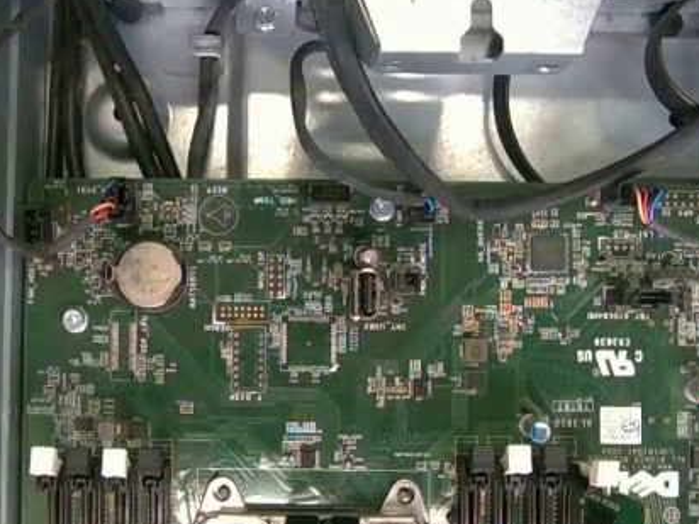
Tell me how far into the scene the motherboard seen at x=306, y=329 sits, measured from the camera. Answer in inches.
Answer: 8.1 inches
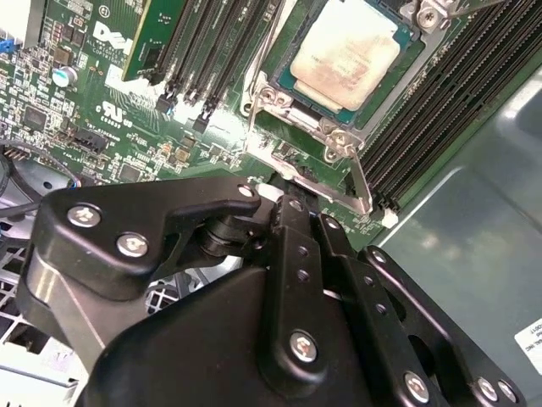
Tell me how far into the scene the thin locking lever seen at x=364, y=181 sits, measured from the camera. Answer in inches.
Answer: 7.4 inches
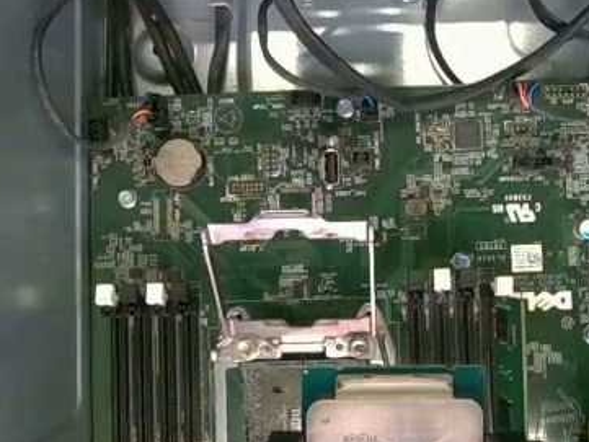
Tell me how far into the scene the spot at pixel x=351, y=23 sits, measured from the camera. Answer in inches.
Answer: 11.4 inches
